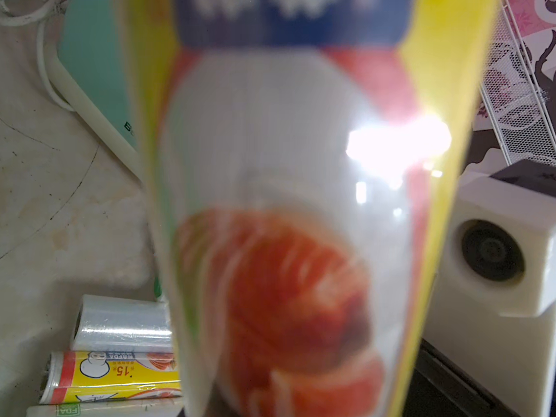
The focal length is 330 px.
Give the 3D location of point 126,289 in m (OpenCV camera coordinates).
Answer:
(-0.170, 0.085, 0.370)

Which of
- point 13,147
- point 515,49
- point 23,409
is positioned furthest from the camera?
point 515,49

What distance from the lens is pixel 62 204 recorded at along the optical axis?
0.35 metres

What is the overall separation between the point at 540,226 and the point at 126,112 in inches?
14.67

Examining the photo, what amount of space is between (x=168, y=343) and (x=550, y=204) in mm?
349

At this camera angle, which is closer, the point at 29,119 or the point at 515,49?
the point at 29,119

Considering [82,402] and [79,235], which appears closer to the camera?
[82,402]

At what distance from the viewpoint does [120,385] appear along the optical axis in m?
0.30

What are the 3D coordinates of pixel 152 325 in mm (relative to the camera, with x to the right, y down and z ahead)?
(-129, 113, 338)

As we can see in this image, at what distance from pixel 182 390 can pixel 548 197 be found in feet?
0.35

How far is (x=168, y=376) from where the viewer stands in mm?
334

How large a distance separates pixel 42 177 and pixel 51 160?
0.069 ft

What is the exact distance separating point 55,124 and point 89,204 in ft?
0.30

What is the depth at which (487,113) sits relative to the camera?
2.225 ft

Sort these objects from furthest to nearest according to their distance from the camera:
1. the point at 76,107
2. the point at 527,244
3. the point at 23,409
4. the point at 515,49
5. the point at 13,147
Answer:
1. the point at 515,49
2. the point at 76,107
3. the point at 13,147
4. the point at 23,409
5. the point at 527,244

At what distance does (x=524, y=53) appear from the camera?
2.019 ft

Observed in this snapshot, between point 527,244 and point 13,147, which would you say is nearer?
point 527,244

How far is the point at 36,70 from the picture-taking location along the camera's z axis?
378mm

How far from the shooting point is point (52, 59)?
359 mm

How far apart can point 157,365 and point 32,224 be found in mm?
182

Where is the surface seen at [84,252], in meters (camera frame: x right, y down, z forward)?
(-0.207, 0.044, 0.354)

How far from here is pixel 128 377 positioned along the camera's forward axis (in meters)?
0.31

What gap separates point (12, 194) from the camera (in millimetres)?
329
